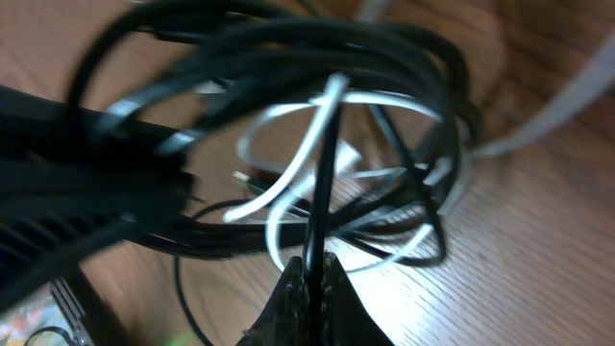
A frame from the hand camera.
What is the depth separation between the point at column 489, row 123 and the point at column 185, row 117, the farther of the two?
Answer: 12.3 centimeters.
Work out how far the point at column 363, row 119 is from the camera's viewpoint.
Answer: 18.2 centimeters.
What's the depth of the point at column 530, row 94 in this frame?
Answer: 13.7 centimeters.
I want to know how far the point at column 152, row 38 is from the camera.
Answer: 28.7 centimeters.
Check: the point at column 119, row 218 nearer than 10 centimeters to camera?
Answer: Yes.
Distance of the point at column 432, row 256 from the lens?
Answer: 16.8 centimeters.
